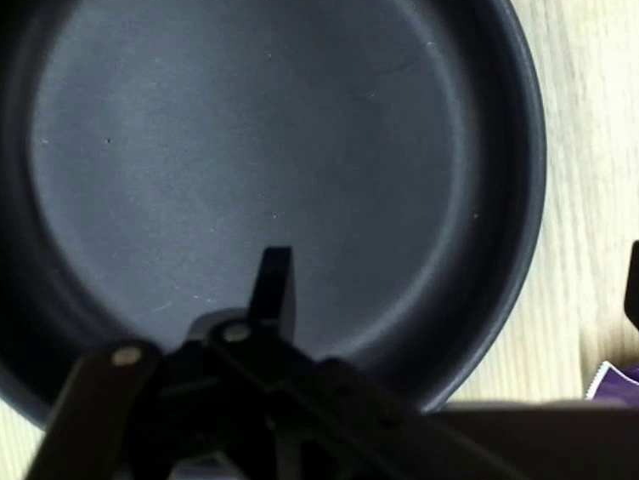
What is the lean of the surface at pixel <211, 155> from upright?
89°
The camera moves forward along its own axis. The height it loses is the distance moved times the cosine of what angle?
15°
